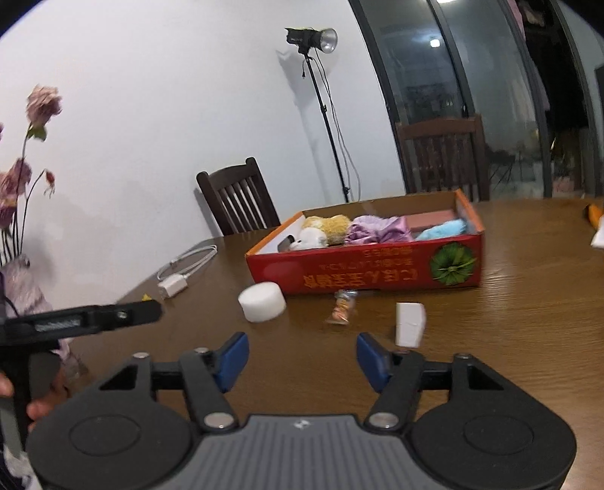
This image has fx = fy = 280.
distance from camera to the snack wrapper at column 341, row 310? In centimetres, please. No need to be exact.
Roughly 33 cm.

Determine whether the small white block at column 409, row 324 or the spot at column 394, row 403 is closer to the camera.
That would be the spot at column 394, row 403.

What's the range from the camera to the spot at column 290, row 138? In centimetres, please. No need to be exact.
Approximately 166 cm.

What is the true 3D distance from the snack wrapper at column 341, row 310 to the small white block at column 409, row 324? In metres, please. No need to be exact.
I get 0.09 m.

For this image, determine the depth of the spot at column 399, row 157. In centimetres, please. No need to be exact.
It's 178 cm away.

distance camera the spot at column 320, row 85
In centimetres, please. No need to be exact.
Roughly 161 cm from the viewpoint.

